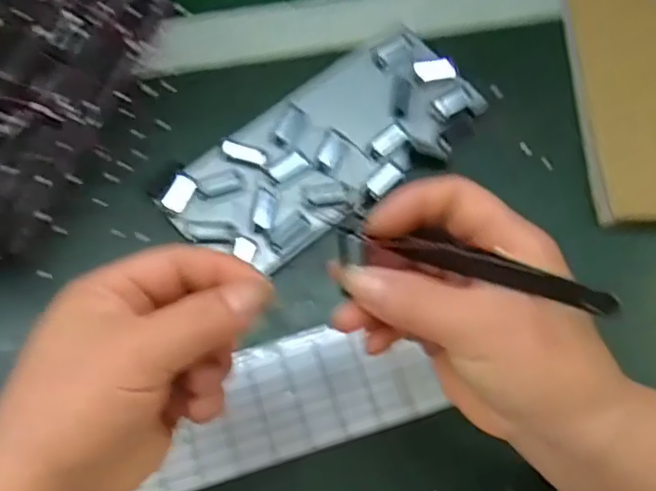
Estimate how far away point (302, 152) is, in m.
0.35
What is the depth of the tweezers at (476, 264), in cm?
22.9
